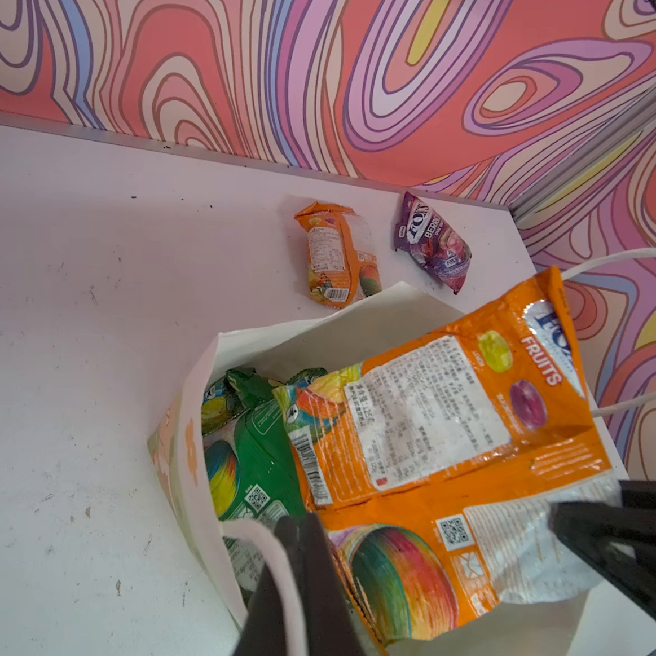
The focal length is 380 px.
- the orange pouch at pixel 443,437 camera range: 16.5 centimeters.
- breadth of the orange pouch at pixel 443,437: 12.3 centimeters.
